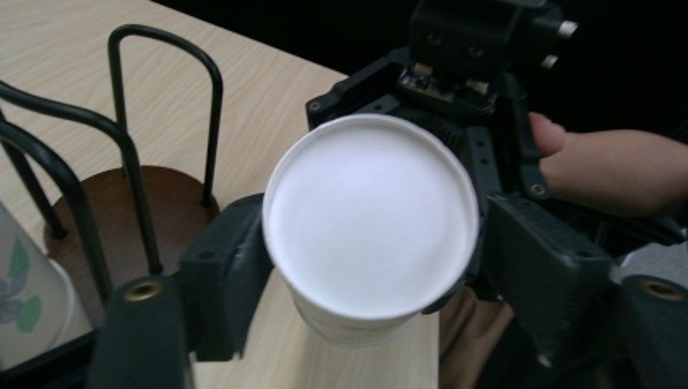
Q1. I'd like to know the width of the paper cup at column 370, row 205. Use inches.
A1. 2.1

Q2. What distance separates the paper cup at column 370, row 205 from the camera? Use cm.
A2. 9.8

